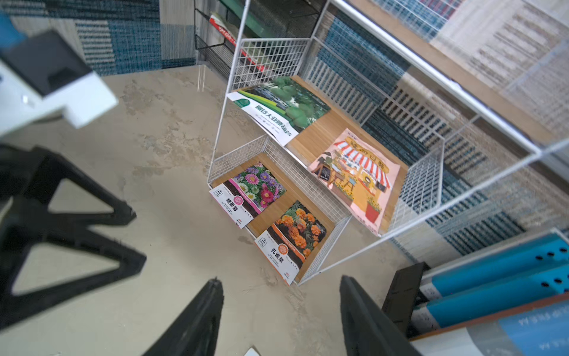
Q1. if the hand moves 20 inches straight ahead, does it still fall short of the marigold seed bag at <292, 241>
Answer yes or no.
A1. No

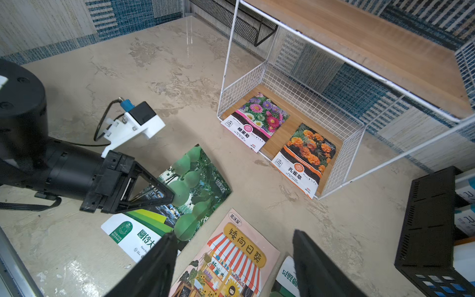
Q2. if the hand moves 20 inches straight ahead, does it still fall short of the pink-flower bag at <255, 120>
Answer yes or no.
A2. No

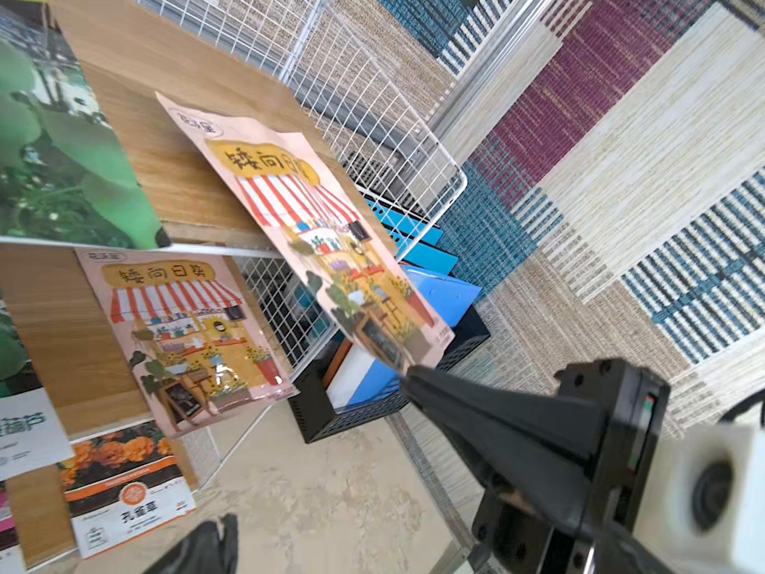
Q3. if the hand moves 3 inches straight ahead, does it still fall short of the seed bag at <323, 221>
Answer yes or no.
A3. Yes

